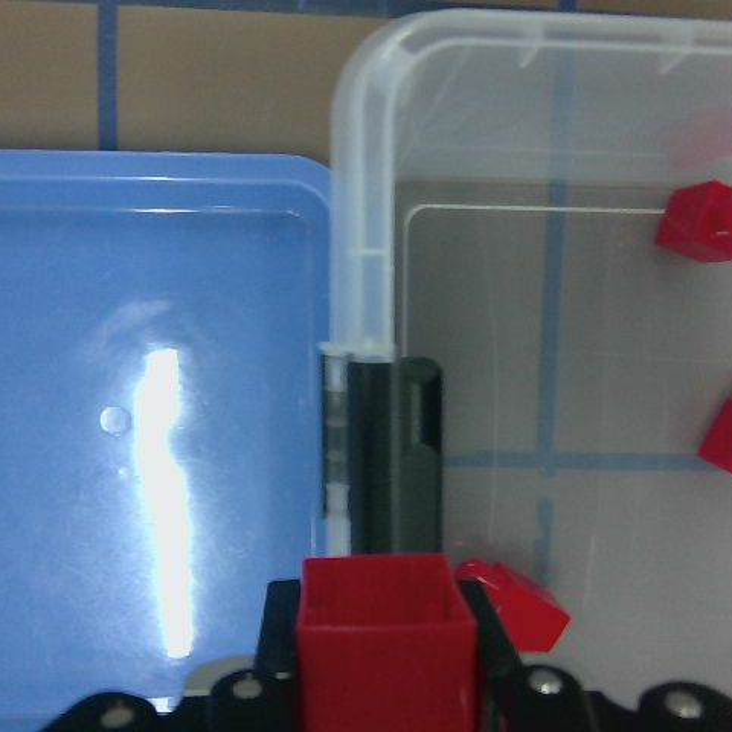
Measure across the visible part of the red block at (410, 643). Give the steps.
Actual span ~ 3.1 cm
Edges: (298, 643), (476, 643)
Span in pixels = 476 - 298 = 178 px
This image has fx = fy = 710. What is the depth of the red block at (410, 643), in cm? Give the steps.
Distance = focal length * actual span / span in pixels = 710 * 3.1 / 178 = 12.4 cm
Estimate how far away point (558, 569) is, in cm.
40.4
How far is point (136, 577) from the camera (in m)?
0.394
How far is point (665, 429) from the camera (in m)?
0.397
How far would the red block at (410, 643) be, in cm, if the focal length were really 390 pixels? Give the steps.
Distance = focal length * actual span / span in pixels = 390 * 3.1 / 178 = 6.8 cm
